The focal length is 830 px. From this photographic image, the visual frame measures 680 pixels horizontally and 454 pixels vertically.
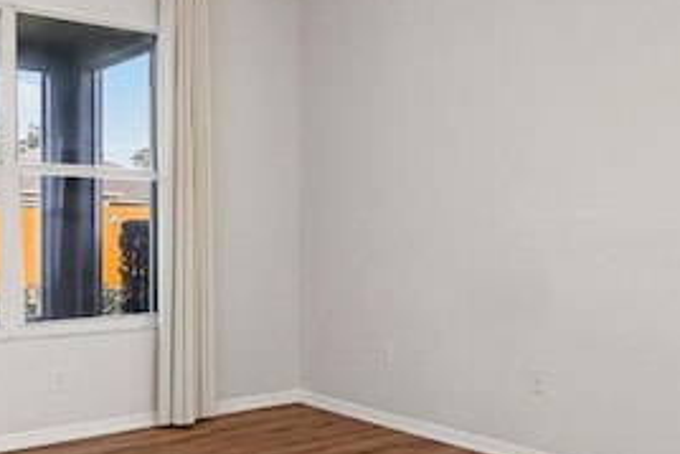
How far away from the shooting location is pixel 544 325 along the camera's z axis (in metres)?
4.17

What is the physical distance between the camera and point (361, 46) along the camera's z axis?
207 inches

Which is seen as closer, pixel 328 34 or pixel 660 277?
pixel 660 277

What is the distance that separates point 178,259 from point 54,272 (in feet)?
2.35

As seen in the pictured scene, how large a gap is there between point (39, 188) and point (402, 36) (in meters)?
2.29

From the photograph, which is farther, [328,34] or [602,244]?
[328,34]

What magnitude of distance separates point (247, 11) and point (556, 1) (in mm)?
2170

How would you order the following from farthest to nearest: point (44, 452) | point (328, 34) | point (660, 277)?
1. point (328, 34)
2. point (44, 452)
3. point (660, 277)

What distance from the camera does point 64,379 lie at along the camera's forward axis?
4.66 meters

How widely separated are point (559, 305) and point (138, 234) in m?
2.52

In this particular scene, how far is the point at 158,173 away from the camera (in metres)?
5.04

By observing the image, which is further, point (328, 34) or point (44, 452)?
point (328, 34)

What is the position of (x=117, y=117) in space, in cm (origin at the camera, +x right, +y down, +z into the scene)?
(-135, -66, 501)

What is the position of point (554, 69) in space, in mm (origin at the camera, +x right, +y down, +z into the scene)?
(1048, -774, 4127)

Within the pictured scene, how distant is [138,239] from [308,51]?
1.73m

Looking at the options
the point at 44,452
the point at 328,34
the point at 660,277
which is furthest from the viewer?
the point at 328,34

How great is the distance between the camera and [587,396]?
3.97 metres

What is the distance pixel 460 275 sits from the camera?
464 centimetres

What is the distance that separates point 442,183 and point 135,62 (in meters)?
2.02

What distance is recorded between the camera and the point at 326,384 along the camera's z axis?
18.1 ft

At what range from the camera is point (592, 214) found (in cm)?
397

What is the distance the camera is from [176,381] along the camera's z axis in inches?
194

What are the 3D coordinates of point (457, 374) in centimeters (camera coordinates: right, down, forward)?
(64, 81, 462)
